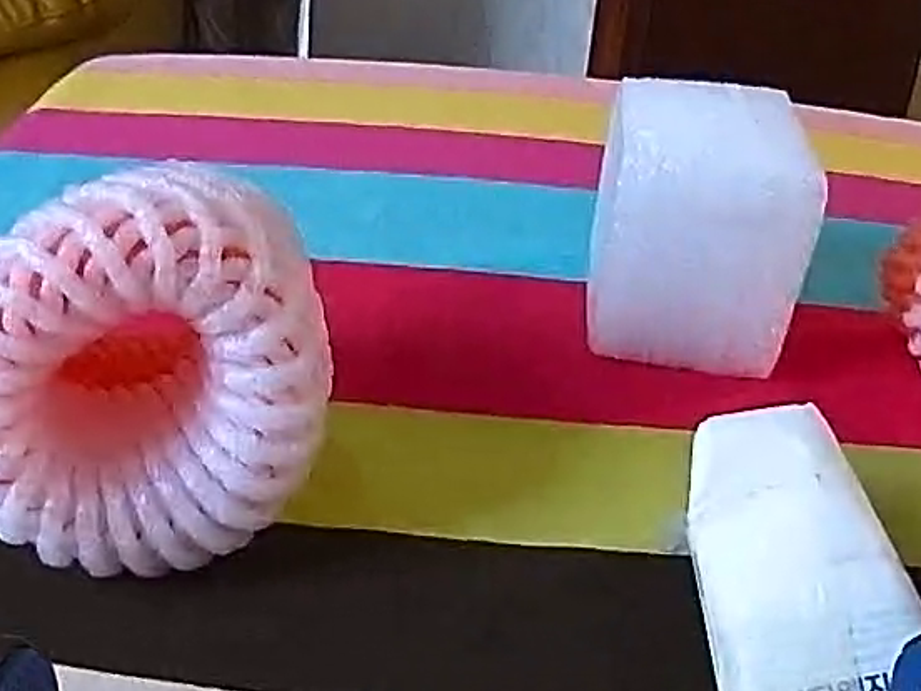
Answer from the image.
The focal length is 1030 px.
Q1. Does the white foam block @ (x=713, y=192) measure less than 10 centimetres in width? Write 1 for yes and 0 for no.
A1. 1

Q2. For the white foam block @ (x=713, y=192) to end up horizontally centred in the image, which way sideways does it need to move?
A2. left

